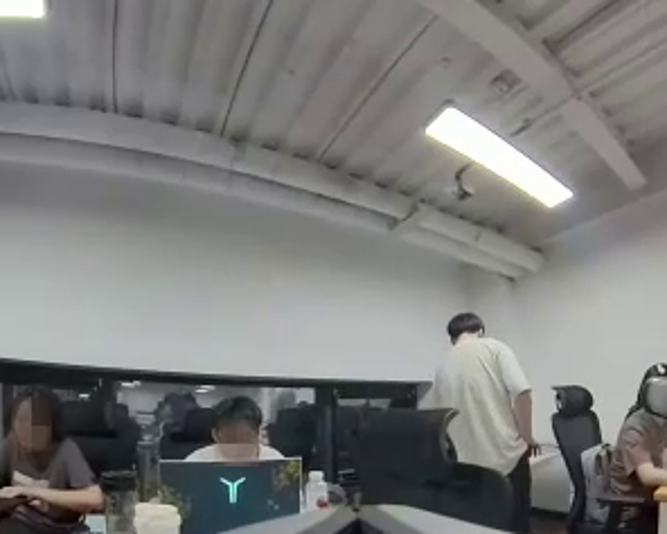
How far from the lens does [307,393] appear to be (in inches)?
92.51

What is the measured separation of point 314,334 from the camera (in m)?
2.415

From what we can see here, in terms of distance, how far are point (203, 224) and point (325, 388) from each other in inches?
57.71

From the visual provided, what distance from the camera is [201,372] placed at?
194.6 centimetres

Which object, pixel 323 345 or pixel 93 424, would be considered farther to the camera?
pixel 323 345

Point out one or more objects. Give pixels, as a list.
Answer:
- person [483, 406]

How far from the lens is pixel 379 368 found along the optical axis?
259.9cm

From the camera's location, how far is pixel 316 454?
223.9 centimetres

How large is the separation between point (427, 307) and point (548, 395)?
134.8cm

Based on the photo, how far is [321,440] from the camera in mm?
2282

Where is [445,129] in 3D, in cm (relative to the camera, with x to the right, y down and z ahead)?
(50.2, -64.2, 152.8)

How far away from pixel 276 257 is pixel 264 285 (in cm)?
22.7

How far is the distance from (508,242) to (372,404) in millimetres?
1747

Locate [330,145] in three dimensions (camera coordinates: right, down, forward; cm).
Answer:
(-2.2, -85.0, 238.4)

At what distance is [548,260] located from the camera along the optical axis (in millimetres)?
2883

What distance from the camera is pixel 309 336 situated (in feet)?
7.846

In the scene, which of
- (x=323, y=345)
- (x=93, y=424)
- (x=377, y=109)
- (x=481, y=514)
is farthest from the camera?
(x=323, y=345)

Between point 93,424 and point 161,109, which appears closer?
point 93,424
